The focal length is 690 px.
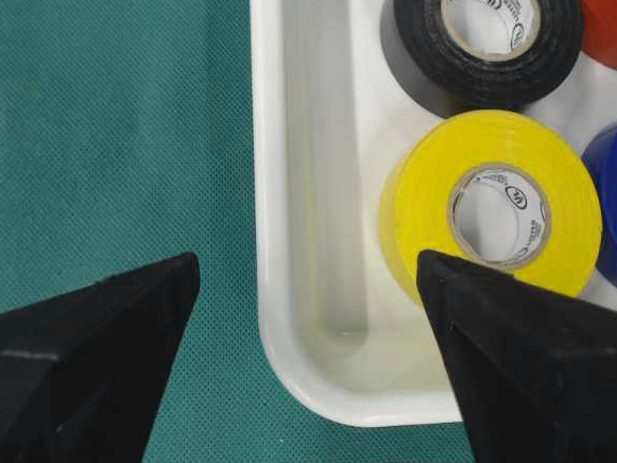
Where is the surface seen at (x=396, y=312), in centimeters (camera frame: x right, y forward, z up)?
(3.0, 23.7, -2.8)

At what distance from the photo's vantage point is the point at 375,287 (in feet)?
0.780

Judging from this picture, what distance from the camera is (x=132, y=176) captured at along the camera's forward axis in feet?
0.763

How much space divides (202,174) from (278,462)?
0.099m

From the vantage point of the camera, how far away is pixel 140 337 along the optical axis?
12.1 cm

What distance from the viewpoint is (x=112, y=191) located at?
0.231 metres

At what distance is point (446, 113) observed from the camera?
0.248 m

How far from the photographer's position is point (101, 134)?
0.234m

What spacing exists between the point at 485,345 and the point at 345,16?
6.87 inches

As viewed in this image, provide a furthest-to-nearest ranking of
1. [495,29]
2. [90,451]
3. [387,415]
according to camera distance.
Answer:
1. [495,29]
2. [387,415]
3. [90,451]

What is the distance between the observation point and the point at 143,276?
0.129 m

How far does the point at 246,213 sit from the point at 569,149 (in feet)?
0.371

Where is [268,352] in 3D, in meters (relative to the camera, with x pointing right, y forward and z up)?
(-0.011, 0.188, -0.033)

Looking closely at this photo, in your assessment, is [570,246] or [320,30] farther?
[320,30]

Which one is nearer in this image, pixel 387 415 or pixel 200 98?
pixel 387 415

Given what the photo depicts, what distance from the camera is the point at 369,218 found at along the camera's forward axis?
0.796 ft

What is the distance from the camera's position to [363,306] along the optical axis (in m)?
0.236

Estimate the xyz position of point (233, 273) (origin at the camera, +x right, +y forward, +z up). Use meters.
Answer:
(-0.025, 0.232, -0.014)

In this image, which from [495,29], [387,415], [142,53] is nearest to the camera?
[387,415]

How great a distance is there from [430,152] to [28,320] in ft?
0.517

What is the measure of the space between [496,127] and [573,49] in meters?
0.044

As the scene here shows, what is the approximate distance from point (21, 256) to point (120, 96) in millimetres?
63

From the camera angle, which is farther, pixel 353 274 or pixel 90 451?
pixel 353 274
